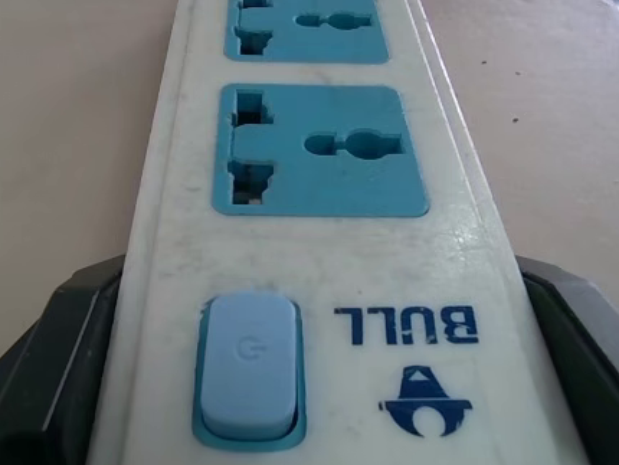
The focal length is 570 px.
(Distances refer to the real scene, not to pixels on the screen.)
Measure pixel (308, 87) to pixel (148, 239), straight line. Round it.
Answer:
approx. 5 centimetres
Measure pixel (125, 356) to pixel (398, 441), straight line. Round it.
Answer:
approx. 3 centimetres
Measure pixel (575, 242) to pixel (68, 379), straight line. Round it.
Answer:
approx. 11 centimetres
How far is pixel (575, 242) from me, looking through this camera? Round it.
Answer:
approx. 13 centimetres
Range to pixel (125, 356)? Round it.
Answer:
approx. 7 centimetres
Are the camera and pixel (308, 87) less than 6 centimetres apart?
Answer:
nope
